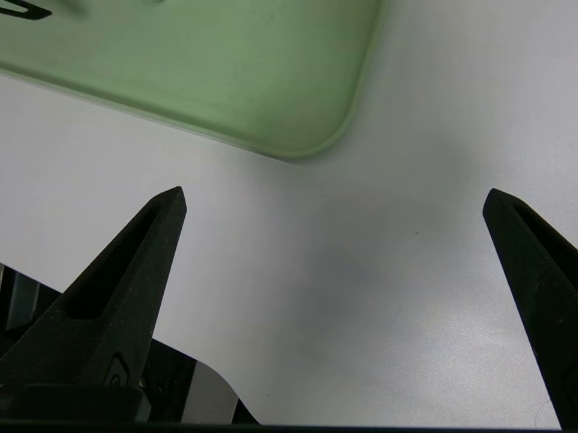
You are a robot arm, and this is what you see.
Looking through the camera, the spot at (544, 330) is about 8.1 centimetres away.
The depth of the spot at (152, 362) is 39.7 centimetres.
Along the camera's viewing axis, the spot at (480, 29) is 18.3 centimetres out.
